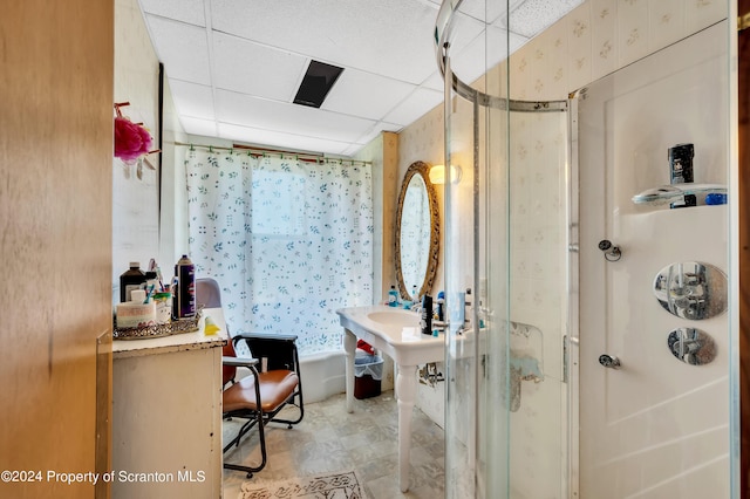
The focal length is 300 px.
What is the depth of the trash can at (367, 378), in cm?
251.8
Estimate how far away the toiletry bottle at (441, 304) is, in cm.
174.6
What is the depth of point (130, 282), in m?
1.112
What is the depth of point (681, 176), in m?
0.891
